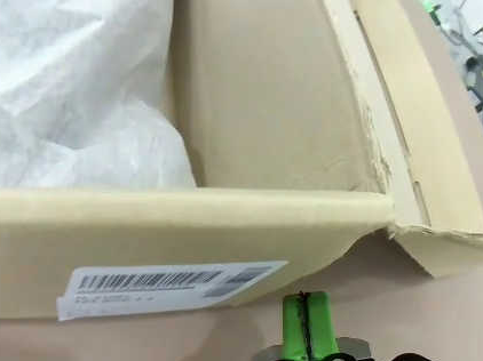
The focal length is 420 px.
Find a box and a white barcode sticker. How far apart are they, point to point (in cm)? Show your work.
Box: at (311, 110), depth ≈ 11.4 cm
White barcode sticker: at (149, 289), depth ≈ 9.8 cm
Difference in the image plane ≈ 6.4 cm
Depth difference = 11.4 - 9.8 = 1.6 cm
Total distance = sqrt(difference in the image plane^2 + depth difference^2) = sqrt(6.4^2 + 1.6^2) = 6.6 cm
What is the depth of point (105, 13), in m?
0.126
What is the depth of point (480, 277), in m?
0.306
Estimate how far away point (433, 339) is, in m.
0.253
